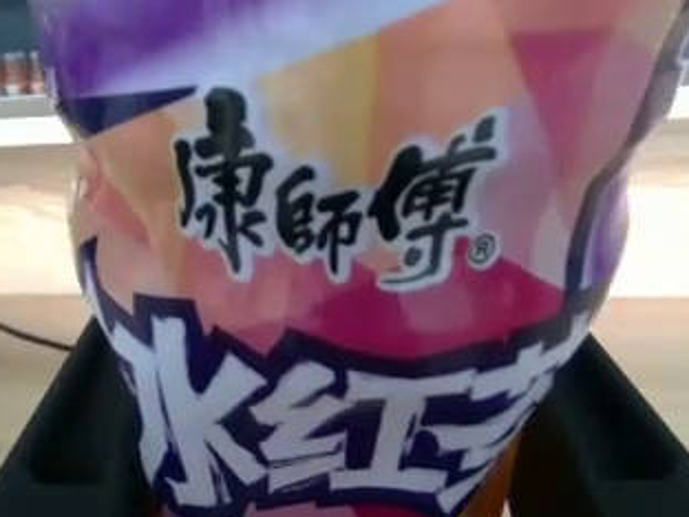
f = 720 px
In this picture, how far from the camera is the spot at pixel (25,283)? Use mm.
636
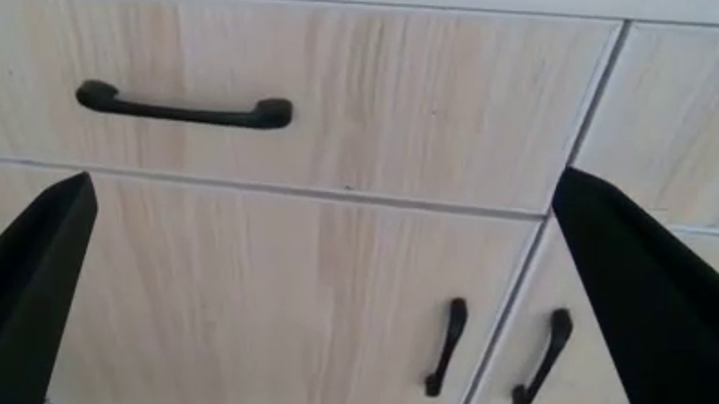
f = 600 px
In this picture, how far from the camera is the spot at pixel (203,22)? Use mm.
320
